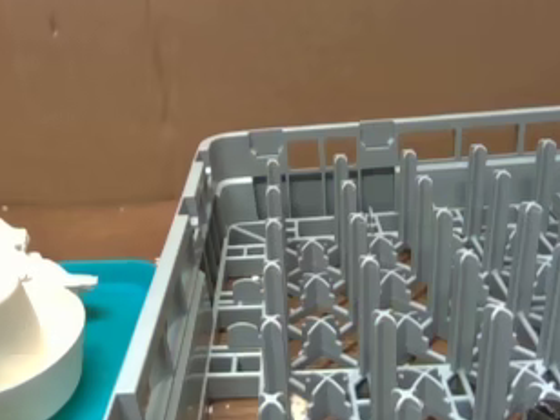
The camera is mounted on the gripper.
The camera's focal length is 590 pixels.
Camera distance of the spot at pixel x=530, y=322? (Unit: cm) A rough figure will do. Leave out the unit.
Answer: 39
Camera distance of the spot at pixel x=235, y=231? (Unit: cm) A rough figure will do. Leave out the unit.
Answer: 50
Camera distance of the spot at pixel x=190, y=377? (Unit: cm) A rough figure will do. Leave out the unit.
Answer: 32
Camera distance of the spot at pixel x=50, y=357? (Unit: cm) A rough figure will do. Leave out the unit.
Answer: 33
